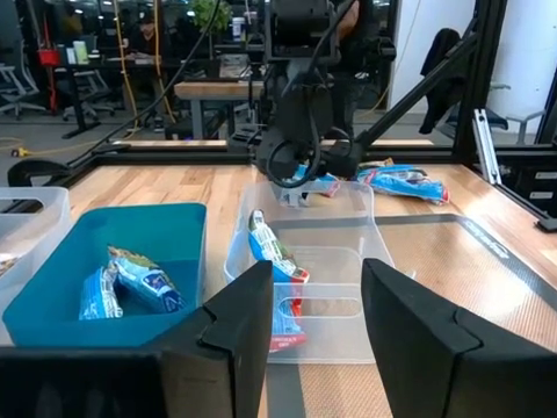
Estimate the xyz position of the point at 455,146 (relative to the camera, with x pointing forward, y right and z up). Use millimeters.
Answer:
(741, 353, 124)

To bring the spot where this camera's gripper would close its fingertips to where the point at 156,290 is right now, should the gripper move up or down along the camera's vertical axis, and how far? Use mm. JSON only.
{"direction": "down", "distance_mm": 51}

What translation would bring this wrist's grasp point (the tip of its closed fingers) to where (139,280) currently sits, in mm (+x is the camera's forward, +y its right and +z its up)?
(233, -138, -45)

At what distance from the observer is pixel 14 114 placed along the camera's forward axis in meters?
4.41

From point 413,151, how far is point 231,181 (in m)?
0.39

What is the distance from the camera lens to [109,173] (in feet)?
2.33

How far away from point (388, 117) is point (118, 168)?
53.9 cm

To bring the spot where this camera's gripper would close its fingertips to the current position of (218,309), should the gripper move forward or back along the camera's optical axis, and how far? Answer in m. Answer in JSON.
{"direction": "back", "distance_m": 0.036}

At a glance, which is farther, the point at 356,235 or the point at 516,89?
the point at 516,89

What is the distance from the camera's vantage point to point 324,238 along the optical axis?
47.4 cm

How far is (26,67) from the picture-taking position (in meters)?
3.93

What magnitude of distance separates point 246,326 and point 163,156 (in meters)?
0.75

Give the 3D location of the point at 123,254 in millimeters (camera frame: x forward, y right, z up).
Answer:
(374, -153, -46)

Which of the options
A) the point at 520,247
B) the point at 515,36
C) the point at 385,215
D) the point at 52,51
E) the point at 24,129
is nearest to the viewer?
the point at 520,247

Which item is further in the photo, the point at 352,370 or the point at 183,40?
the point at 183,40

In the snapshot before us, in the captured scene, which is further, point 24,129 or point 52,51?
point 24,129

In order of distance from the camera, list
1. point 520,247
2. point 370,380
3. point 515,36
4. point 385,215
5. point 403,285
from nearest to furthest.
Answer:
point 403,285 → point 370,380 → point 520,247 → point 385,215 → point 515,36

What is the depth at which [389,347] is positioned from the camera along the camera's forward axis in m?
0.08

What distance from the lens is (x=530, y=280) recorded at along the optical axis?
1.279 feet

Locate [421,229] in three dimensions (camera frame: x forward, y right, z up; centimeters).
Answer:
(50.0, 19.2, -2.7)

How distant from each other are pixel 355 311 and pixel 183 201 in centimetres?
36.3

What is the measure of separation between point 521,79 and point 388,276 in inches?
147.02

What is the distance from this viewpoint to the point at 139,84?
3.56 m

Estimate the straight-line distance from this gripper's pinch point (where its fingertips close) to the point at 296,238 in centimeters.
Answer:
36.7

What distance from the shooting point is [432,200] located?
1.914 feet

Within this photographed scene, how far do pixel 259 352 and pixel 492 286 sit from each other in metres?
0.38

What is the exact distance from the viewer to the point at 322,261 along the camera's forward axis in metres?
0.43
